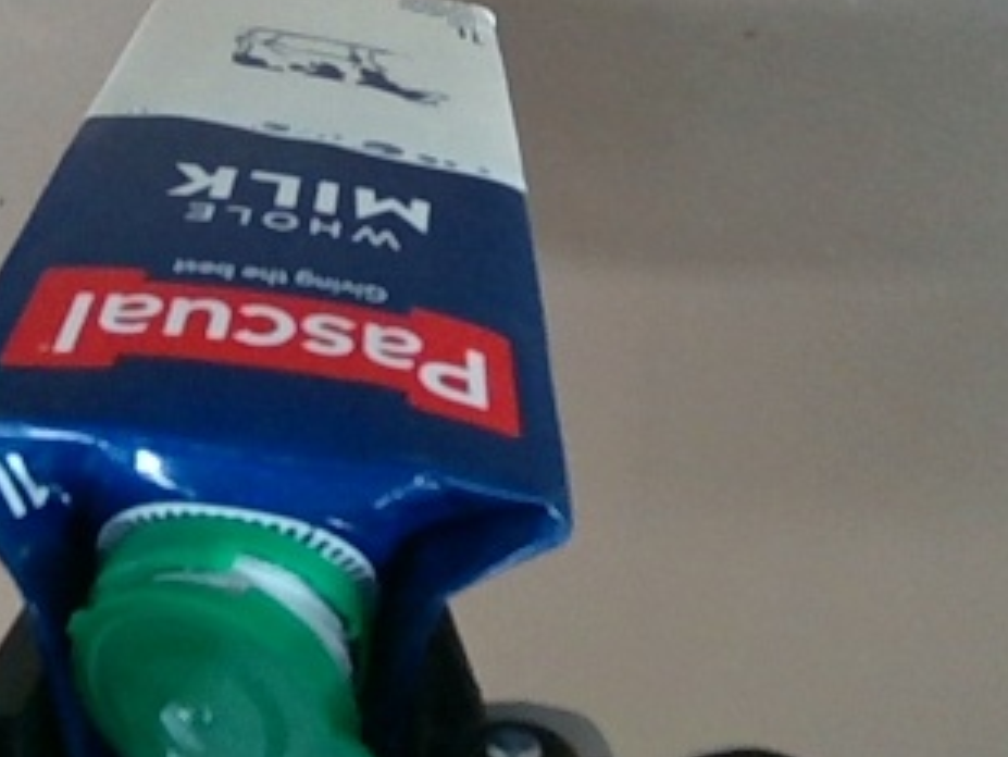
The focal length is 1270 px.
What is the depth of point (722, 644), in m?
0.419
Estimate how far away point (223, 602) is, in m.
0.112
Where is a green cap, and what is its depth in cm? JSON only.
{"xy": [229, 670], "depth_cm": 11.4}
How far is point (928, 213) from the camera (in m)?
0.352
